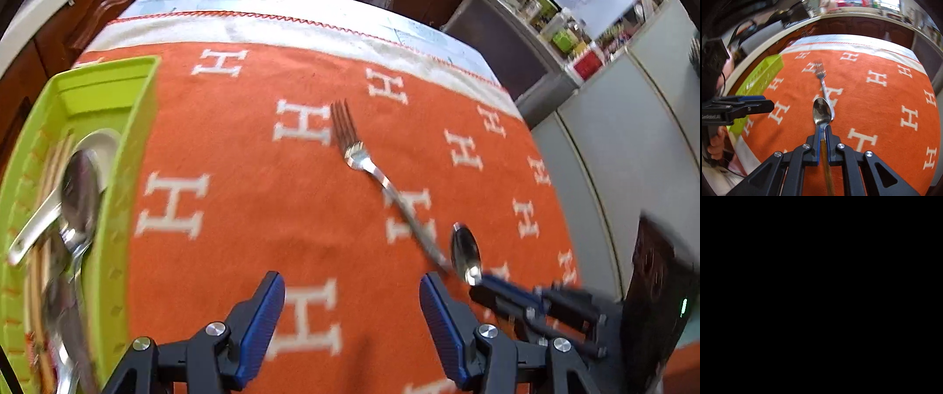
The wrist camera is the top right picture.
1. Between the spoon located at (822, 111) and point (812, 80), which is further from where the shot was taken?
The more distant is point (812, 80).
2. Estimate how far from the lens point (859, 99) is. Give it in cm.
Roughly 16.0 centimetres from the viewpoint.
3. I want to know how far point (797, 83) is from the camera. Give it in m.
Depth: 0.222 metres.
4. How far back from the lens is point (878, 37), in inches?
Approximately 26.8 inches.
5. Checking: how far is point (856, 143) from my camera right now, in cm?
Maybe 12.2 centimetres.
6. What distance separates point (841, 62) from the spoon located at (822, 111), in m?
Just about 0.159 metres.
